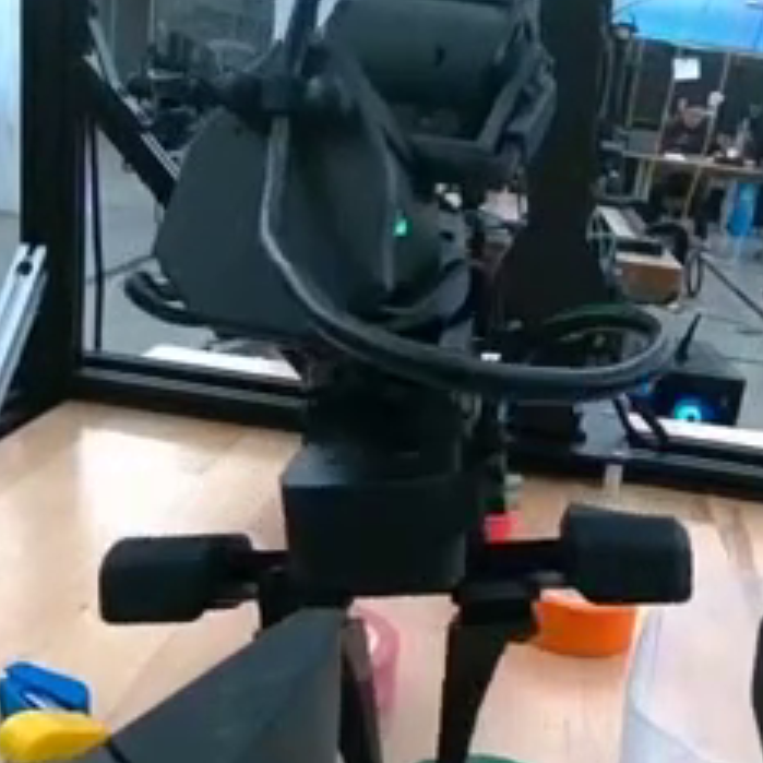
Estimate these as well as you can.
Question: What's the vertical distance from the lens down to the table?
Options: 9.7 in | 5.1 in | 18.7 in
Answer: 9.7 in

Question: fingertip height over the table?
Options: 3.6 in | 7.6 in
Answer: 7.6 in

